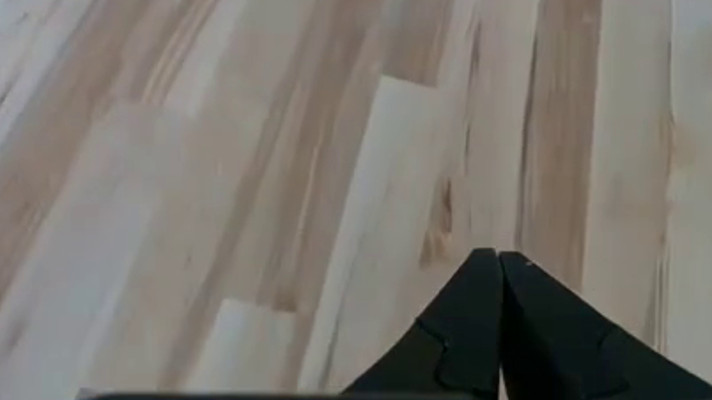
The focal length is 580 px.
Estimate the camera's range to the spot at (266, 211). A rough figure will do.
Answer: 30 cm
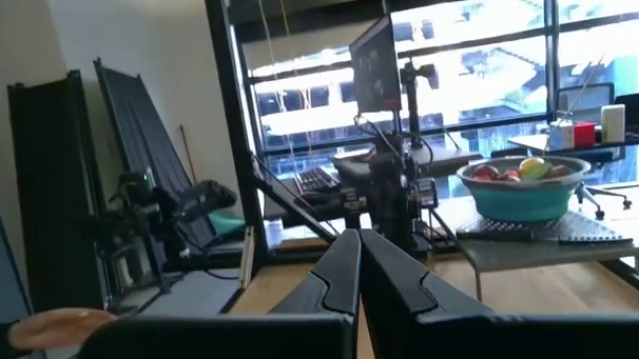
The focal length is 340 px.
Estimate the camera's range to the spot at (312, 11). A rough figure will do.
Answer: 369 cm
